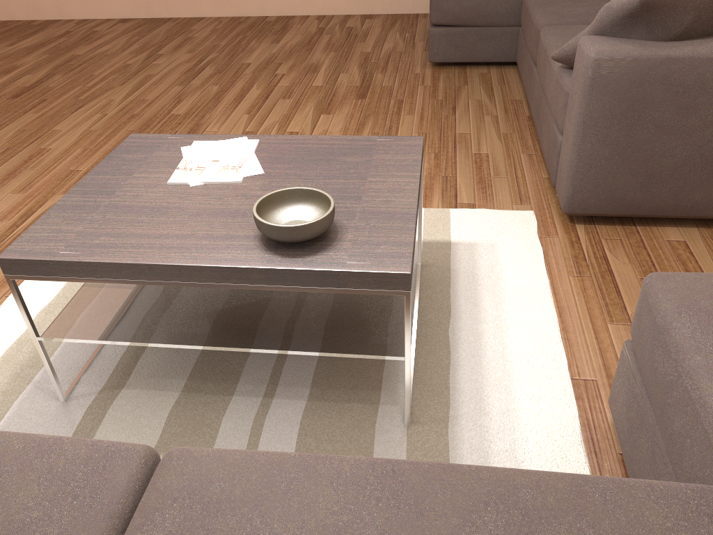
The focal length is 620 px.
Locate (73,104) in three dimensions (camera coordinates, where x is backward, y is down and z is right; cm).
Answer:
(-437, -115, -200)

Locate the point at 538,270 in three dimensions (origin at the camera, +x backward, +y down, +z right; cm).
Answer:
(-244, 1, 72)

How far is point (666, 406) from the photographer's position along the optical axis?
4.31 ft

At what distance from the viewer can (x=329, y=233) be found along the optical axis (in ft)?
5.53

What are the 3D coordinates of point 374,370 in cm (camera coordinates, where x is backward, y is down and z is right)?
(-202, 34, 6)

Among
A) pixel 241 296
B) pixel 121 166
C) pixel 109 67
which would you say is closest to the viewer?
pixel 241 296

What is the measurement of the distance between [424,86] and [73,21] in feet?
14.3

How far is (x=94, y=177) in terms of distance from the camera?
2.04m

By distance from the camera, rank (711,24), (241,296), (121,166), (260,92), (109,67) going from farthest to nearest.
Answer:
(109,67) > (260,92) > (711,24) > (121,166) > (241,296)

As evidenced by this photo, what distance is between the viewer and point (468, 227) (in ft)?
8.98

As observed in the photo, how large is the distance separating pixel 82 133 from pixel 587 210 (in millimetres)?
3049

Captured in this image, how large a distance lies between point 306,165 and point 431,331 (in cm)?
72

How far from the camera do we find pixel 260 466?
107 cm

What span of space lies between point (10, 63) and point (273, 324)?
4829 millimetres

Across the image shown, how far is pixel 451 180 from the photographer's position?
124 inches

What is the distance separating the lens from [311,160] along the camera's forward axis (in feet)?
6.81

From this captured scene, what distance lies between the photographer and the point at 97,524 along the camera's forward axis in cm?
99

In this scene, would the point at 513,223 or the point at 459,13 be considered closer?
the point at 513,223

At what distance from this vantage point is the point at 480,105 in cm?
400

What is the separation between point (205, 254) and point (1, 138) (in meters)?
3.02

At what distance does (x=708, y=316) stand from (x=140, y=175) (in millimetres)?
1688

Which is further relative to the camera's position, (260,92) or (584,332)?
(260,92)

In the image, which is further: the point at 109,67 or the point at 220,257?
the point at 109,67
